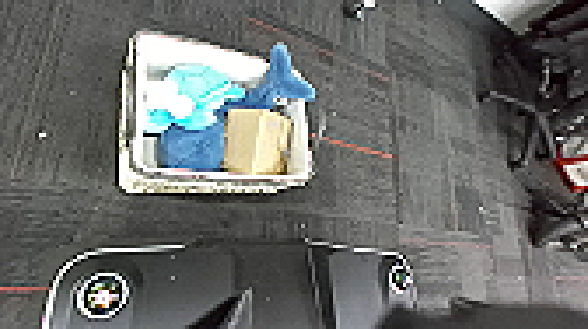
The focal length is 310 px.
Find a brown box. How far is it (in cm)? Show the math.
Location: (257, 127)
Opposite edges: (257, 110), (257, 173)
Apparent size = 173 − 110 = 63 px
Physical size ≈ 13.1 cm
Distance from the camera = focal length × physical size / apparent size = 310 × 13.1 / 63 = 64.5 cm
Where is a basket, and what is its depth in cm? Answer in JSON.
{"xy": [159, 50], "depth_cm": 64.2}
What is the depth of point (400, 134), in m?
1.239
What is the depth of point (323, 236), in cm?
94.1
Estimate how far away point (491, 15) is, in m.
1.746
